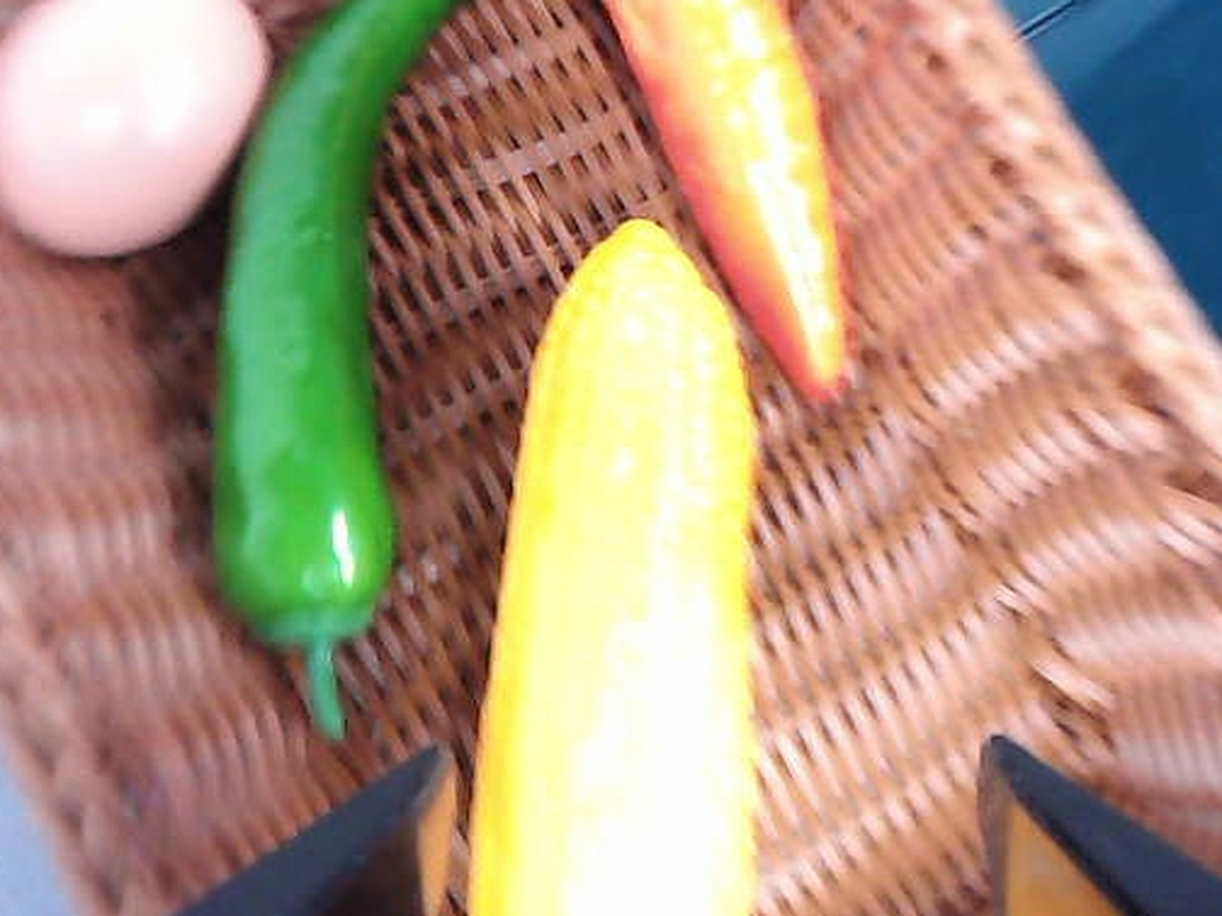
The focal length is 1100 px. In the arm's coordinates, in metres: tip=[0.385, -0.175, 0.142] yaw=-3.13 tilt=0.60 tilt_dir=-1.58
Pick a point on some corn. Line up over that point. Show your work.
Corn: pixel (618, 654)
Going straight down, the gripper lands at: (723, 772)
Offset right in the image ~ -0.017 m
Offset up in the image ~ 0.018 m
Image right, in the arm's axes = (cos(yaw), sin(yaw)) = (cos(-3.13), sin(-3.13)) = (-1.000, -0.012)
Image up, in the arm's axes = (-sin(yaw), cos(yaw)) = (0.012, -1.000)
Move = offset right * image right + offset up * image up = -0.017 * (-1.000, -0.012) + 0.018 * (0.012, -1.000) = (0.017, -0.018) m
Target = tip + move = (0.385, -0.175) + (0.017, -0.018) = (0.402, -0.193) m
Distance to move = sqrt(0.017**2 + (-0.018)**2) = 0.025 m
Lined up to begin with (within 0.02 m)? 0.025 >= 0.02, so no
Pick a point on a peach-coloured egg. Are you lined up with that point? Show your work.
Peach-coloured egg: pixel (117, 105)
Going straight down, the gripper lands at: (723, 772)
Offset right in the image ~ -0.110 m
Offset up in the image ~ 0.119 m
Image right, in the arm's axes = (cos(yaw), sin(yaw)) = (cos(-3.13), sin(-3.13)) = (-1.000, -0.012)
Image up, in the arm's axes = (-sin(yaw), cos(yaw)) = (0.012, -1.000)
Move = offset right * image right + offset up * image up = -0.110 * (-1.000, -0.012) + 0.119 * (0.012, -1.000) = (0.111, -0.118) m
Target = tip + move = (0.385, -0.175) + (0.111, -0.118) = (0.496, -0.293) m
Distance to move = sqrt(0.111**2 + (-0.118)**2) = 0.162 m
Lined up (within 0.02 m)? 0.162 >= 0.02, so no
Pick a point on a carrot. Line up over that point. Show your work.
Carrot: pixel (727, 120)
Going straight down, the gripper lands at: (723, 772)
Offset right in the image ~ 0.002 m
Offset up in the image ~ 0.121 m
Image right, in the arm's axes = (cos(yaw), sin(yaw)) = (cos(-3.13), sin(-3.13)) = (-1.000, -0.012)
Image up, in the arm's axes = (-sin(yaw), cos(yaw)) = (0.012, -1.000)
Move = offset right * image right + offset up * image up = 0.002 * (-1.000, -0.012) + 0.121 * (0.012, -1.000) = (-0.001, -0.121) m
Target = tip + move = (0.385, -0.175) + (-0.001, -0.121) = (0.384, -0.296) m
Distance to move = sqrt((-0.001)**2 + (-0.121)**2) = 0.121 m
Lined up to begin with (within 0.02 m)? 0.121 >= 0.02, so no
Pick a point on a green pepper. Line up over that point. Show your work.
Green pepper: pixel (292, 387)
Going straight down, the gripper lands at: (723, 772)
Offset right in the image ~ -0.077 m
Offset up in the image ~ 0.069 m
Image right, in the arm's axes = (cos(yaw), sin(yaw)) = (cos(-3.13), sin(-3.13)) = (-1.000, -0.012)
Image up, in the arm's axes = (-sin(yaw), cos(yaw)) = (0.012, -1.000)
Move = offset right * image right + offset up * image up = -0.077 * (-1.000, -0.012) + 0.069 * (0.012, -1.000) = (0.078, -0.068) m
Target = tip + move = (0.385, -0.175) + (0.078, -0.068) = (0.463, -0.243) m
Distance to move = sqrt(0.078**2 + (-0.068)**2) = 0.103 m
Lined up to begin with (within 0.02 m)? 0.103 >= 0.02, so no
